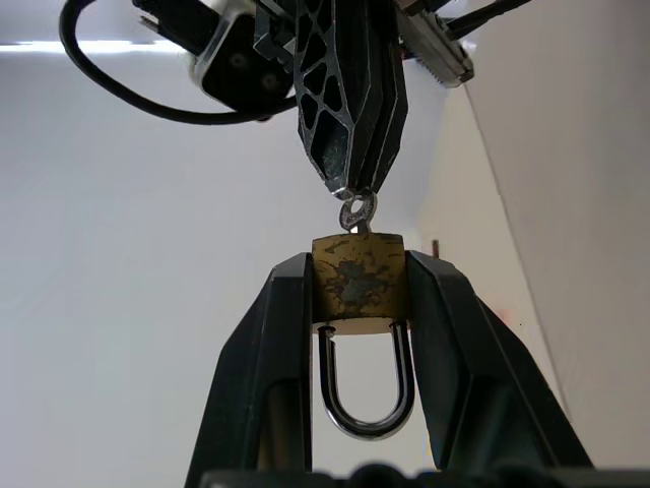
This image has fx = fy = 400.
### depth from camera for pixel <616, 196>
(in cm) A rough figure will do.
22 cm

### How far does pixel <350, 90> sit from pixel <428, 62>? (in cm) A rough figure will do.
5 cm

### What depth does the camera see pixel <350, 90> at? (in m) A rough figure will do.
0.10 m

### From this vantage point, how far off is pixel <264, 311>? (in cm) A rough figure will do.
7 cm

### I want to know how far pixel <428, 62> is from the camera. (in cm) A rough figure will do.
13 cm

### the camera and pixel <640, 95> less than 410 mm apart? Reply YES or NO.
YES

